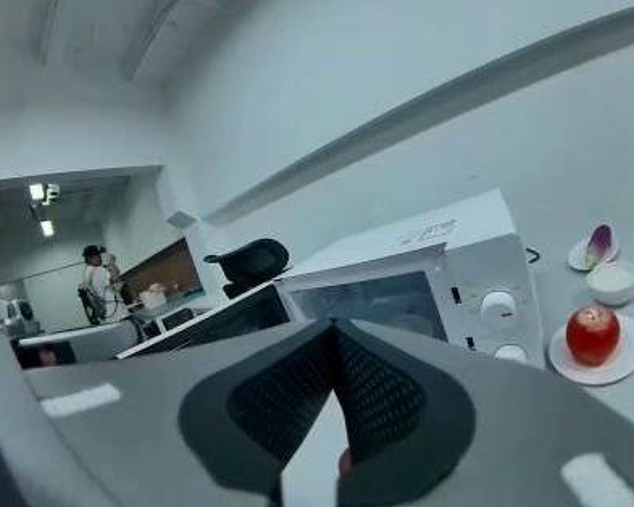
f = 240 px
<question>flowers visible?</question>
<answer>no</answer>
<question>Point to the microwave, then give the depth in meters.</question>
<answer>(426, 268), 0.30 m</answer>
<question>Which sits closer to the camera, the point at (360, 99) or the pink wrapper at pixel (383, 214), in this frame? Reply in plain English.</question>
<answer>I can't see the pink wrapper here.</answer>
